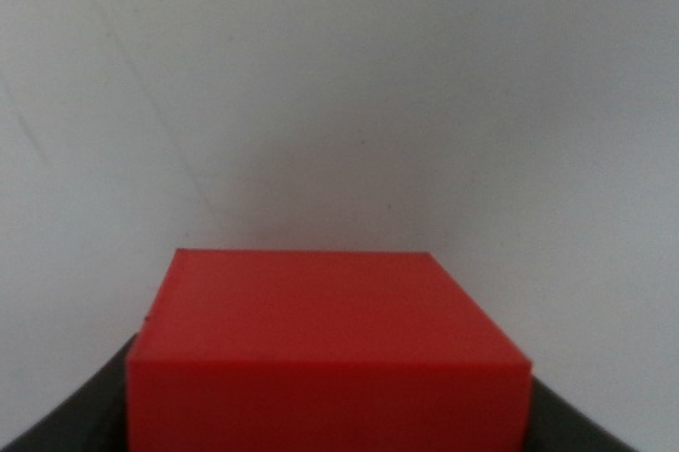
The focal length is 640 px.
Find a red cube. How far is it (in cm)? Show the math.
Location: (325, 361)
Edges: (127, 362), (529, 362)
Size in pixels = 529 - 127 = 402 px
Real size: about 5.4 cm
Depth = focal length * real size / size in pixels = 640 * 5.4 / 402 = 8.6 cm
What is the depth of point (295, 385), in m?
0.084
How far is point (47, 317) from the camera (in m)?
0.146
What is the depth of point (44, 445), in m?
0.079
